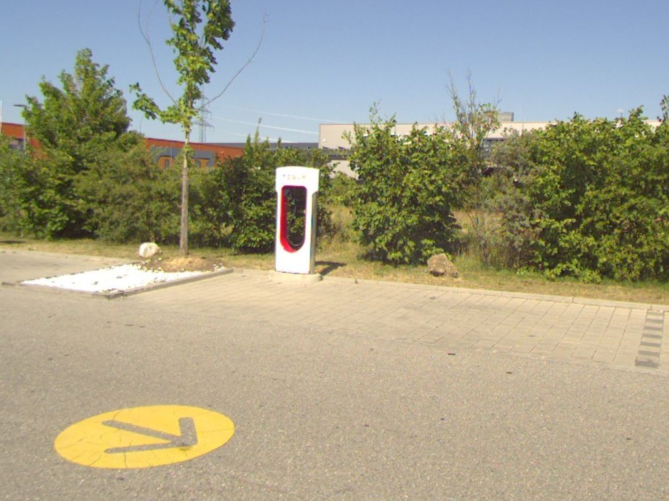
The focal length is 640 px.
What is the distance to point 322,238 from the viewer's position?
47.6ft

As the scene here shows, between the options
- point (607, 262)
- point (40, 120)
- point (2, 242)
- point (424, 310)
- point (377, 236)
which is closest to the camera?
point (424, 310)

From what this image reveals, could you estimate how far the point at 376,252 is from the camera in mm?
12607

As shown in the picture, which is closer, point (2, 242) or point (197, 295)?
point (197, 295)

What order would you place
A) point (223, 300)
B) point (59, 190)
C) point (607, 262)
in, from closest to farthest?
1. point (223, 300)
2. point (607, 262)
3. point (59, 190)

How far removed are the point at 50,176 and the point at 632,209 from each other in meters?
13.6

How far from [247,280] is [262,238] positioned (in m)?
3.58

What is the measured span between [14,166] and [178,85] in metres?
7.07

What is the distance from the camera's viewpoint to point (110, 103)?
22.2 meters

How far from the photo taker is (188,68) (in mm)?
11729

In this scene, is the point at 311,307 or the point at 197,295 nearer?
the point at 311,307

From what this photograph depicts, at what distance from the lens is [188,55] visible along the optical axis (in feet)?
38.9

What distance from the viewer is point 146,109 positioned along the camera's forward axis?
12.7 m

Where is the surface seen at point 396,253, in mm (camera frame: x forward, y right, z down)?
(12519, 1223, 54)

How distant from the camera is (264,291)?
31.0 ft

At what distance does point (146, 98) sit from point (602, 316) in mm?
9364

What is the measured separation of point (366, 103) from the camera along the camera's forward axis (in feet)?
107

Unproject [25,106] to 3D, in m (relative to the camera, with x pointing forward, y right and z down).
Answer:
(22.11, -10.39, -4.73)

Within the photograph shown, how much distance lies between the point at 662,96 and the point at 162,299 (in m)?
25.9

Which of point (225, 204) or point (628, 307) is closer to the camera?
point (628, 307)

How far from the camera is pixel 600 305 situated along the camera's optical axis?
8.36m

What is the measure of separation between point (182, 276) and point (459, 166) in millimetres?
5749

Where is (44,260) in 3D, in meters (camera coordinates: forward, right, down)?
(12.58, -5.46, 0.16)
